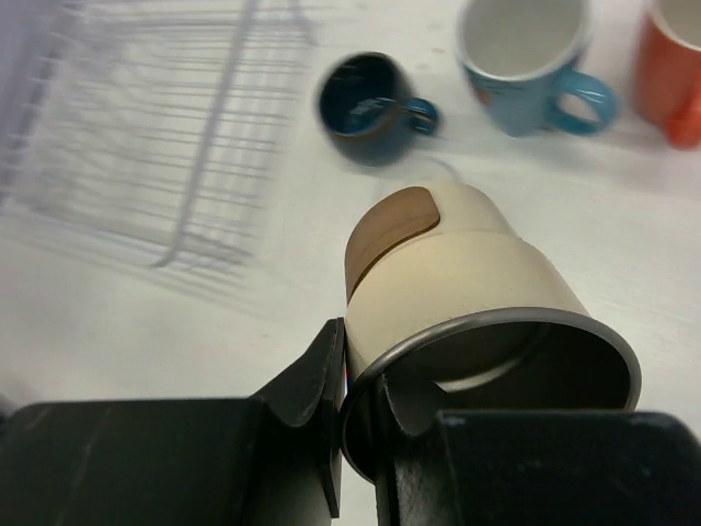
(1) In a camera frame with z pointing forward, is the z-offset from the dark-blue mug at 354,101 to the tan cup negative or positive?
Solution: negative
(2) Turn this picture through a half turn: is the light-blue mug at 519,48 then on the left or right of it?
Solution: left
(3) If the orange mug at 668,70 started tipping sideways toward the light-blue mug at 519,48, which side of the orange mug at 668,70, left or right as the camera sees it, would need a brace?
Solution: left
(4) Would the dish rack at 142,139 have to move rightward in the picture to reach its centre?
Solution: yes
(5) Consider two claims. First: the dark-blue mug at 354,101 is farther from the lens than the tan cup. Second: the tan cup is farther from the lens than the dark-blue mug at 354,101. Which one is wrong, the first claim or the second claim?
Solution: the second claim
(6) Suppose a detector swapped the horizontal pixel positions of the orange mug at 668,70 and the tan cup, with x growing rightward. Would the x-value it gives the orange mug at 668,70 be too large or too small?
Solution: too small
